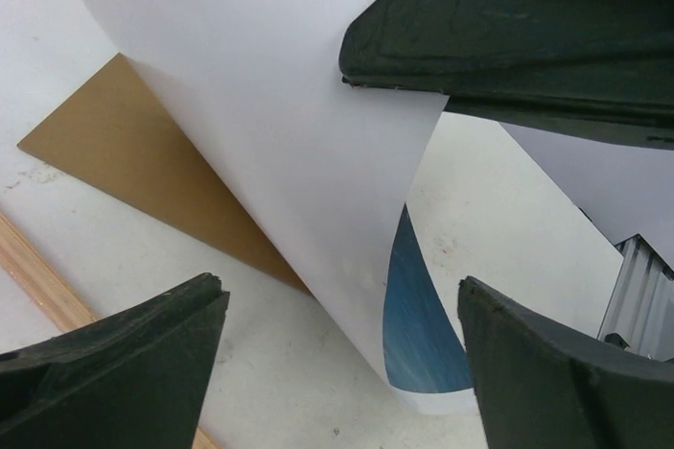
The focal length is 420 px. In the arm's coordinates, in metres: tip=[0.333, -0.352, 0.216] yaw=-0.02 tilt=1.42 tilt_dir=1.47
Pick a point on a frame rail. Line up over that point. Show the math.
Frame rail: pixel (6, 249)
Spot straight below the gripper: (338, 282)
Gap right in the image ≈ -0.154 m
Gap up in the image ≈ 0.062 m
Image right, in the arm's axes = (cos(yaw), sin(yaw)) = (cos(-0.02), sin(-0.02)) = (1.000, -0.020)
Image up, in the arm's axes = (-sin(yaw), cos(yaw)) = (0.020, 1.000)
Move = gap right * image right + gap up * image up = -0.154 * (1.000, -0.020) + 0.062 * (0.020, 1.000) = (-0.153, 0.065) m
Goal = tip + move = (0.333, -0.352) + (-0.153, 0.065) = (0.180, -0.287) m
Distance to move = sqrt((-0.153)^2 + 0.065^2) = 0.166 m
Already lined up (within 0.02 m)? 0.166 >= 0.02, so no
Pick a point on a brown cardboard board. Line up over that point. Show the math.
Brown cardboard board: pixel (140, 163)
Spot straight below the gripper: (338, 282)
Gap right in the image ≈ -0.097 m
Gap up in the image ≈ 0.162 m
Image right, in the arm's axes = (cos(yaw), sin(yaw)) = (cos(-0.02), sin(-0.02)) = (1.000, -0.020)
Image up, in the arm's axes = (-sin(yaw), cos(yaw)) = (0.020, 1.000)
Move = gap right * image right + gap up * image up = -0.097 * (1.000, -0.020) + 0.162 * (0.020, 1.000) = (-0.094, 0.164) m
Goal = tip + move = (0.333, -0.352) + (-0.094, 0.164) = (0.239, -0.188) m
Distance to move = sqrt((-0.094)^2 + 0.164^2) = 0.189 m
Already lined up (within 0.02 m)? 0.189 >= 0.02, so no
